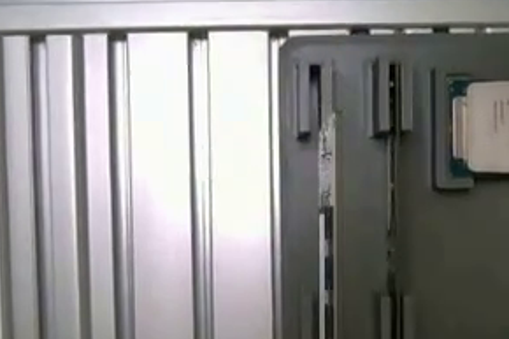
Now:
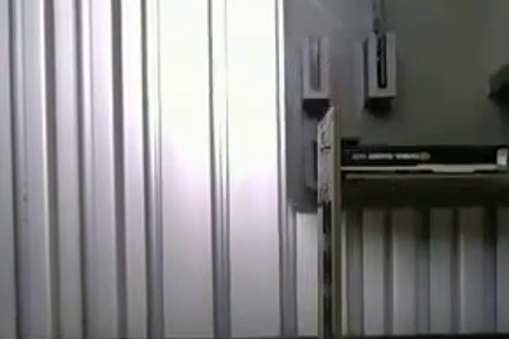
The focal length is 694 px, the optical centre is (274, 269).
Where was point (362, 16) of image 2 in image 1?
[374, 268]
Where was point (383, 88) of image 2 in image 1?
out of view
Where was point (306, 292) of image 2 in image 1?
out of view
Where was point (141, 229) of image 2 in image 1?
out of view
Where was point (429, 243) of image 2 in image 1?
out of view
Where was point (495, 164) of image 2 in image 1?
out of view
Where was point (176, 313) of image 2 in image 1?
out of view
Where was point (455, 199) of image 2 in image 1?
out of view
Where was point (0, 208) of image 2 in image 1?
out of view
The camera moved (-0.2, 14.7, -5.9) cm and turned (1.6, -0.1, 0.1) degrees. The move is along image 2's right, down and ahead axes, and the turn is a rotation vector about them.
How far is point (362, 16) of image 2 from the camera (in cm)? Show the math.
In image 1: (374, 268)
Lens distortion: small
Corrected for the turn = (374, 268) rotated by (-1.6, 0.1, -0.1) degrees = (375, 287)
Parallax in y = 287 - 16 = 271 px
Pixels from centre = 287 - 269 = 18 px
Depth = (focal length * move down - pixels from centre * move ahead) / parallax = (694 * 14.7 - 18 * (-5.9)) / 271 = (10201.8 - (-106.2)) / 271 = 10308 / 271 = 38.0 cm
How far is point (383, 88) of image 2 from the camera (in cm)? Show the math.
In image 1: out of view, so can't triangulate
Depth by eye ~ 37.3 cm
